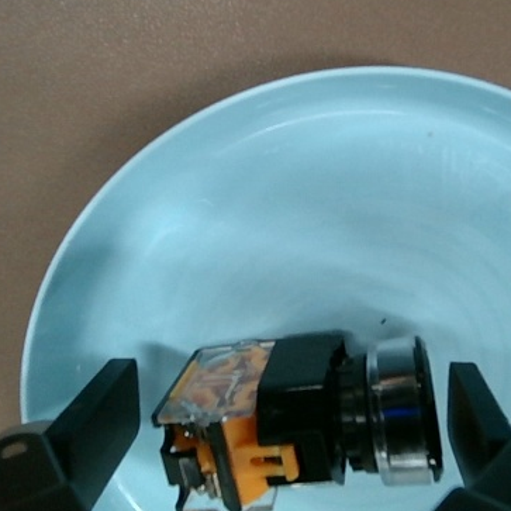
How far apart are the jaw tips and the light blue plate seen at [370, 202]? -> Approx. 64 mm.
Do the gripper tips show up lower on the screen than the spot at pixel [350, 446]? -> No.
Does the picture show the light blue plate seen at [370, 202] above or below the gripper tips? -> Above.
